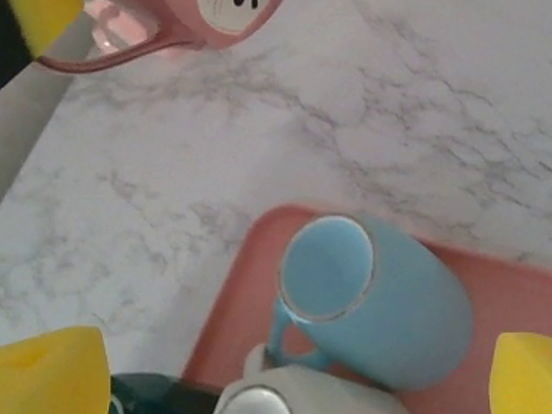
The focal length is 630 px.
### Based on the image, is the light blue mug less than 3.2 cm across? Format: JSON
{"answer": false}

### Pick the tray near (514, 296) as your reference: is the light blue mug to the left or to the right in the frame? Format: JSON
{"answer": "left"}

